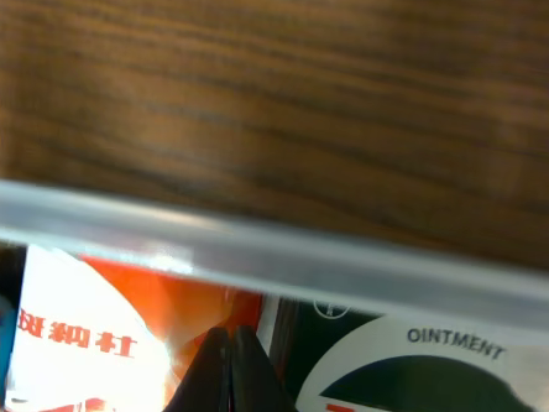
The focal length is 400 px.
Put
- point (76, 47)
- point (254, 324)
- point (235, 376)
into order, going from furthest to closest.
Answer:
point (76, 47)
point (254, 324)
point (235, 376)

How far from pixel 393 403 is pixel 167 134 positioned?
0.340 ft

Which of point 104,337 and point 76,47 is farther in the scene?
point 76,47

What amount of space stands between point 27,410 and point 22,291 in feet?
0.105

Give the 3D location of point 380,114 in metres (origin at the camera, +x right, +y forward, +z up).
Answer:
(0.034, 0.137, 0.030)

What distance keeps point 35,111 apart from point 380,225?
12.7 cm

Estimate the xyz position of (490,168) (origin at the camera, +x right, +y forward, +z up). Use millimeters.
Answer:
(70, 139, 12)

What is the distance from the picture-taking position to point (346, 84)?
0.137 m

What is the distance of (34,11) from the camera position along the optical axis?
133mm

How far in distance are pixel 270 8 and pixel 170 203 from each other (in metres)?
0.074

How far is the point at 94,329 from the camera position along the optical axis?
0.101 metres

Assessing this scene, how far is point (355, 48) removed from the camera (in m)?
0.136

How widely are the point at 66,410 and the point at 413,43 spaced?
15.1cm

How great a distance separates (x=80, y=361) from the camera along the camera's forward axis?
0.330 ft

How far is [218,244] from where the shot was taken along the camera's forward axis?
138 millimetres

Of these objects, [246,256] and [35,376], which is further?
[246,256]

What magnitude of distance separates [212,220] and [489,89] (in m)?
0.100

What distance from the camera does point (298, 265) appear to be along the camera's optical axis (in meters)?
0.136

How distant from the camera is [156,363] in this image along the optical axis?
10.0 centimetres

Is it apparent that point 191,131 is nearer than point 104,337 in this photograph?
No

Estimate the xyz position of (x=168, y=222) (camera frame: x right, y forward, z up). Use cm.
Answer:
(-3.7, 13.8, -0.6)

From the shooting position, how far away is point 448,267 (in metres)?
0.139

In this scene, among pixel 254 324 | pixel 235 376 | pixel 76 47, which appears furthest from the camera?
pixel 76 47
